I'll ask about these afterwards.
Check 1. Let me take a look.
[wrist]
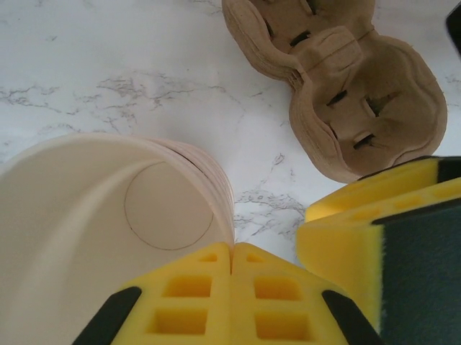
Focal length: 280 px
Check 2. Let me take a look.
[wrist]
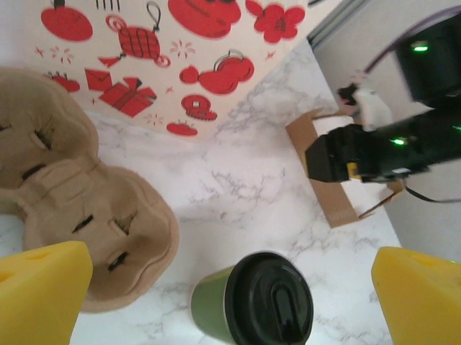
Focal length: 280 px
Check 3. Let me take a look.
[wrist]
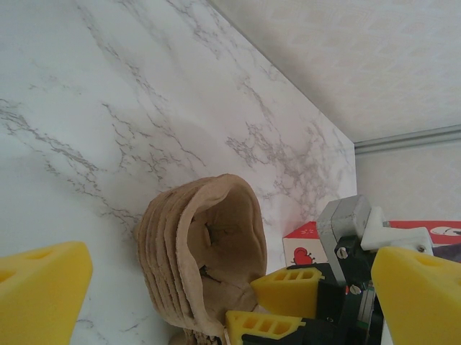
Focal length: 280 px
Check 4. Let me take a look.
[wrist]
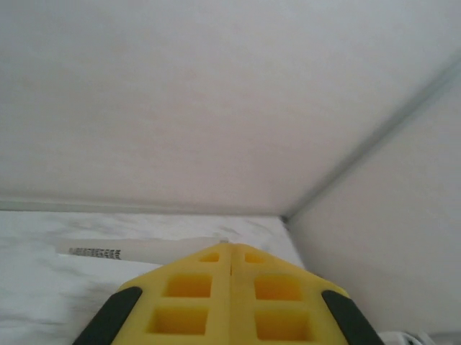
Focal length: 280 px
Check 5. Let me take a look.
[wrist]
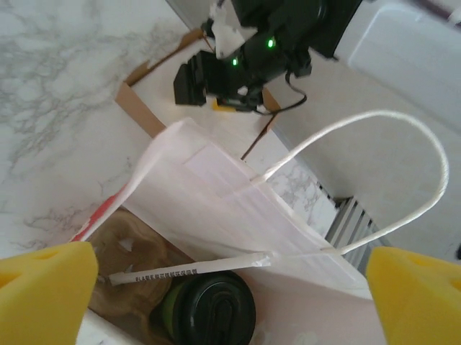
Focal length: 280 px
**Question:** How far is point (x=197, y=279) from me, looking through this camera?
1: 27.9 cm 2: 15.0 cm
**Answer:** 1

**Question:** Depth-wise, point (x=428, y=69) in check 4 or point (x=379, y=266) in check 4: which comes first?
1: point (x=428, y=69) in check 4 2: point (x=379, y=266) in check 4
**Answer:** 1

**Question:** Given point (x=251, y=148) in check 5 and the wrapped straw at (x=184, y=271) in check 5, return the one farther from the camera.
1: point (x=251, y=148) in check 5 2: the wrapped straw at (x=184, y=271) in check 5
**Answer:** 1

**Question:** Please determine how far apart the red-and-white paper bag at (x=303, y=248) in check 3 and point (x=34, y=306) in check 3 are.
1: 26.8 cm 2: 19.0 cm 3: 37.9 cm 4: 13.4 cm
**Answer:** 3

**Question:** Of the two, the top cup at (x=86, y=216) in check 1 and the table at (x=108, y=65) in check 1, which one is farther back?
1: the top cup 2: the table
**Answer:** 2

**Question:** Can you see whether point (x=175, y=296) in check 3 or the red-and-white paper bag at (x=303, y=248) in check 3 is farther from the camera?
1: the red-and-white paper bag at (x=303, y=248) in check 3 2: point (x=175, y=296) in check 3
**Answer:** 1

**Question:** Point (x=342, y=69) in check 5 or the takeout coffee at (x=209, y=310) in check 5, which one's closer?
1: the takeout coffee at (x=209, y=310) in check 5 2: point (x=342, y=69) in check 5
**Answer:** 1

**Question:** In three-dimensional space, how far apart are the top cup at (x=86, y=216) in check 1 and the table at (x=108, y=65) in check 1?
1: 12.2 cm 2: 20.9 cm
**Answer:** 2

